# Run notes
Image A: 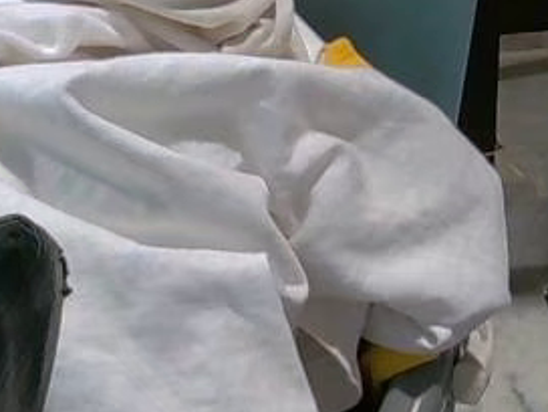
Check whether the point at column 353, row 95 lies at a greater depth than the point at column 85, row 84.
Yep

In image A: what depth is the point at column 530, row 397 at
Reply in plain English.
Roughly 0.920 metres from the viewpoint.

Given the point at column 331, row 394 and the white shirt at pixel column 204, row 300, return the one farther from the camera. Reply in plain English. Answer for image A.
Looks like the point at column 331, row 394.

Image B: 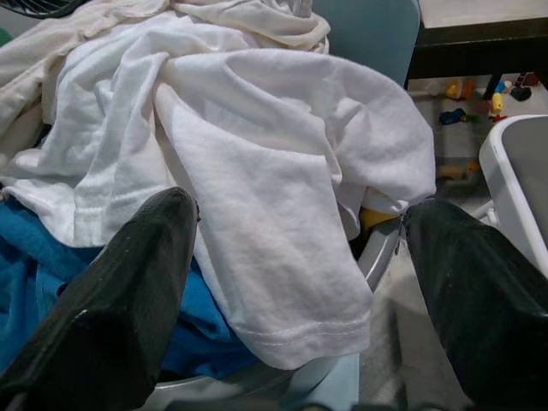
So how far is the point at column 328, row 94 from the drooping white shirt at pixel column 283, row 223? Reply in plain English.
About 0.065 metres apart.

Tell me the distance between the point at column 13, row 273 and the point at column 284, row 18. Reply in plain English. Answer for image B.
Somewhere around 0.191 metres.

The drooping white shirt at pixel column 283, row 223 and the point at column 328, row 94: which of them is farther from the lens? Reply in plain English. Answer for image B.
Looks like the point at column 328, row 94.

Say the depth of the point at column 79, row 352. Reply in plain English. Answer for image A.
It's roughly 0.168 metres from the lens.

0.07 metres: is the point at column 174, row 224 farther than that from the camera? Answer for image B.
Yep

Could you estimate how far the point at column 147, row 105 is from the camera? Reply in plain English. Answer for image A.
0.190 metres.

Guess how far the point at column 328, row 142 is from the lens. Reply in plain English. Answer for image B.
It's roughly 0.156 metres from the lens.

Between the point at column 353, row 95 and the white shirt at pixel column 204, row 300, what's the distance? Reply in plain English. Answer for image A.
~0.074 metres

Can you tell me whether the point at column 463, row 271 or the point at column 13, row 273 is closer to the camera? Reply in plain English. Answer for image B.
The closer one is the point at column 463, row 271.

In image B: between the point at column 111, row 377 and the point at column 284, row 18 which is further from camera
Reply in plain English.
I think the point at column 284, row 18.

